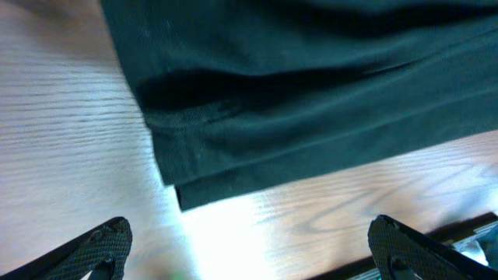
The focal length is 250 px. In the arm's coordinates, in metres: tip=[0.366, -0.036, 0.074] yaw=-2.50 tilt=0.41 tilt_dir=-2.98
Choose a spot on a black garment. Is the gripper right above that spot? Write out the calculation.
Black garment: at (291, 89)
Spot straight below the gripper: (205, 126)
Offset right in the image: about 0.056 m
Offset up in the image: about 0.016 m
Image right, in the arm's axes = (cos(yaw), sin(yaw)) = (cos(-2.50), sin(-2.50)) = (-0.801, -0.598)
Image up, in the arm's axes = (-sin(yaw), cos(yaw)) = (0.598, -0.801)
Move = offset right * image right + offset up * image up = 0.056 * (-0.801, -0.598) + 0.016 * (0.598, -0.801) = (-0.035, -0.046) m
New position = tip + move = (0.366, -0.036) + (-0.035, -0.046) = (0.331, -0.082) m
Distance to move = sqrt((-0.035)^2 + (-0.046)^2) = 0.058 m
Lined up (within 0.02 m)? 0.058 >= 0.02, so no
